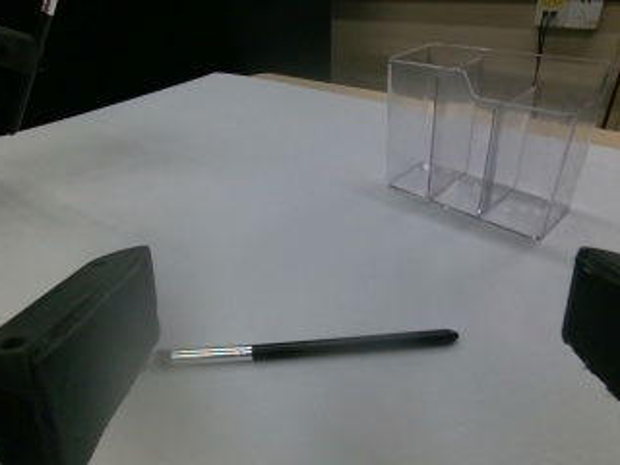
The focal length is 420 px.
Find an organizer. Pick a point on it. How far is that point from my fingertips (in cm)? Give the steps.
Where the fingertips would meet: pixel (354, 256), depth ≈ 11.2 cm
Organizer: pixel (495, 109), depth ≈ 25.2 cm
Forward = object depth − fingertip depth = 25.2 − 11.2 = 14.0 cm
Right of the fingertips ≈ 9.6 cm
Down from the fingertips ≈ -8.0 cm
Distance = √(forward² + right² + down²) = √(14.0² + 9.6² + (-8.0)²) = 18.8 cm
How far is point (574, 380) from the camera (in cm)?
18.7
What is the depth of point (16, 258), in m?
0.30
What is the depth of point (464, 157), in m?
0.28
